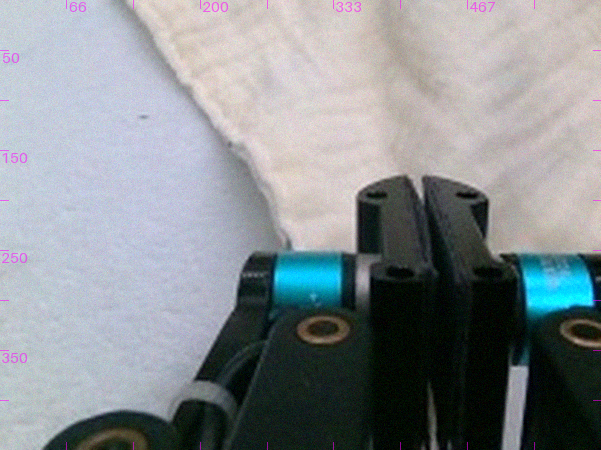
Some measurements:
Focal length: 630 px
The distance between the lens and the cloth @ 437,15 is 16 centimetres.
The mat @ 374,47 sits 17 centimetres from the camera.
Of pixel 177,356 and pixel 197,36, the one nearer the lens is pixel 177,356.
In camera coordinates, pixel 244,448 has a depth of 6 centimetres.
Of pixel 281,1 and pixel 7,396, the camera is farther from pixel 281,1.
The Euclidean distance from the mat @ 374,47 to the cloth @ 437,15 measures 2 centimetres.
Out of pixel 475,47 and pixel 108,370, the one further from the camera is pixel 475,47.
